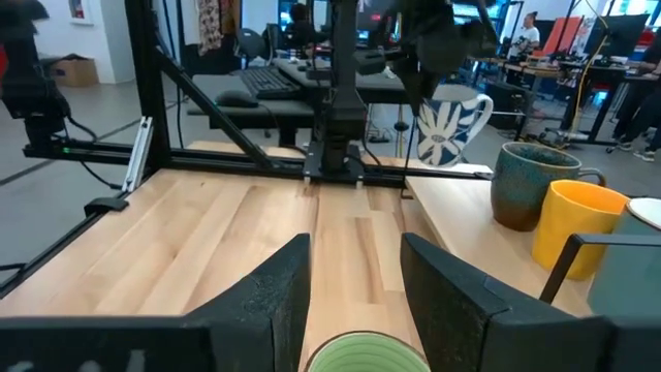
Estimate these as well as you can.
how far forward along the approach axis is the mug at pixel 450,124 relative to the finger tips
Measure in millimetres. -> In the gripper's forward direction, the gap from the tips to the mug at pixel 450,124 measures 383 millimetres.
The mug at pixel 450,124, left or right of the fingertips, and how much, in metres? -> To be in line with the mug at pixel 450,124, the fingertips should slide 0.164 metres right.
